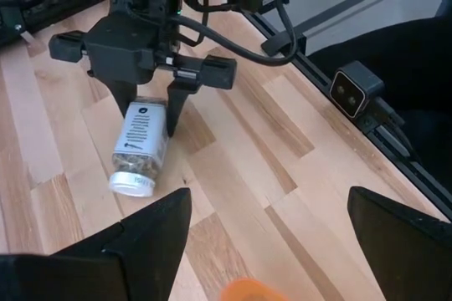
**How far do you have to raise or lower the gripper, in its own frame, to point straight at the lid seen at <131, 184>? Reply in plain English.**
Go 66 millimeters down.

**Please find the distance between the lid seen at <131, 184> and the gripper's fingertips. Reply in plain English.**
Roughly 204 millimeters.

